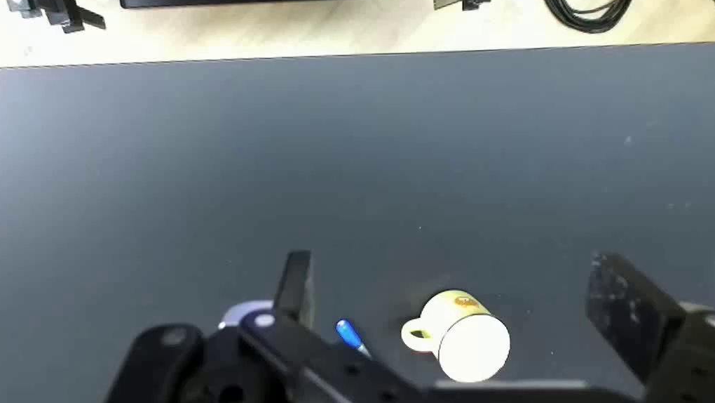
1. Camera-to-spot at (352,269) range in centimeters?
About 65.1 centimetres.
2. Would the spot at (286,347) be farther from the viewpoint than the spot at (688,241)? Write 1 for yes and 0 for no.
0
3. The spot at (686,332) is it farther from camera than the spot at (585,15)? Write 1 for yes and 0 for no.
0
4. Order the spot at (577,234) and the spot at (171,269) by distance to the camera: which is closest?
The spot at (171,269).
